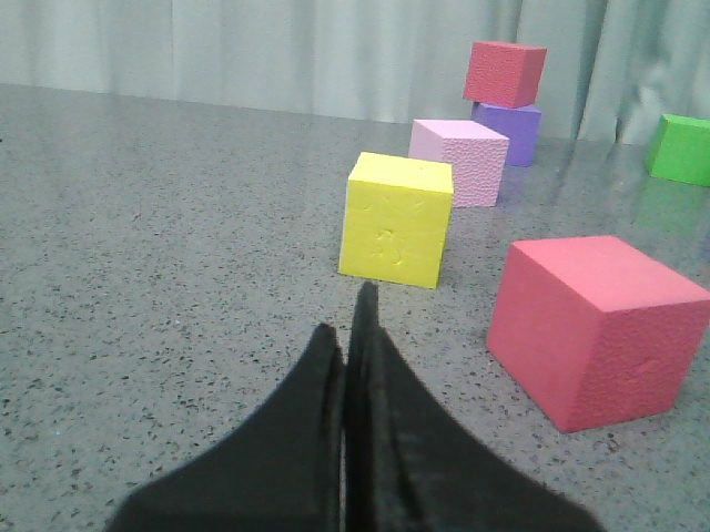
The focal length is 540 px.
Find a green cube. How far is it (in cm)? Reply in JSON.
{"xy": [679, 152], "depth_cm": 59.1}
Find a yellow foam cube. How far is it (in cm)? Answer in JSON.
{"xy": [401, 196], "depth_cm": 30.5}
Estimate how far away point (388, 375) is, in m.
0.095
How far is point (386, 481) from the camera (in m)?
0.071
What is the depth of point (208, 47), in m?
0.696
